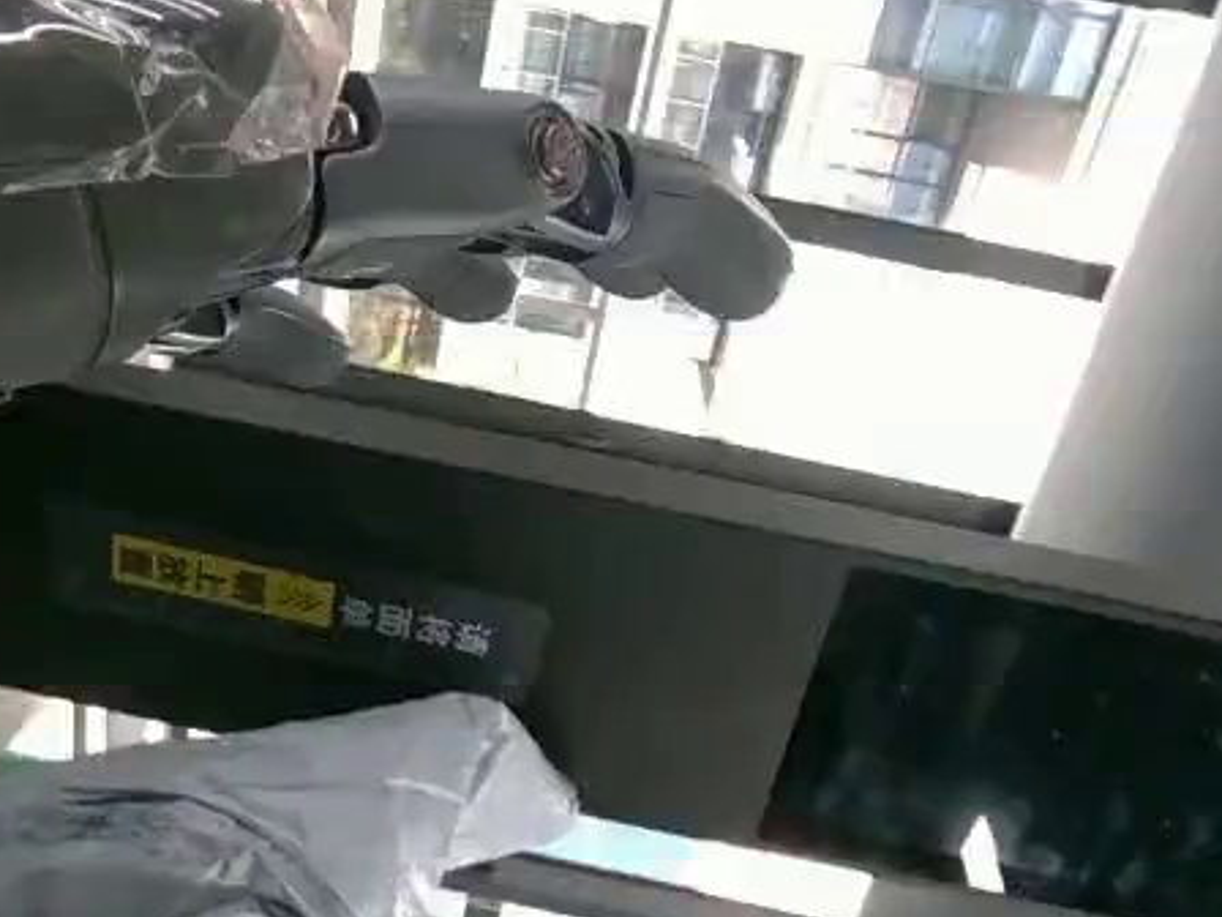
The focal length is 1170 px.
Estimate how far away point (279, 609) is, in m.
0.487
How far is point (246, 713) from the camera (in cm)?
51.2
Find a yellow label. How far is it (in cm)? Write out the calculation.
Pixel: (165, 569)
Edge pixels: (114, 556), (335, 606)
Apparent size = √((335 − 114)² + (606 − 556)²) = 227 px
Actual size ≈ 9.6 cm
Distance from the camera = focal length × actual size / apparent size = 1170 × 9.6 / 227 = 49.5 cm
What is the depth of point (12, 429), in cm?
47.2
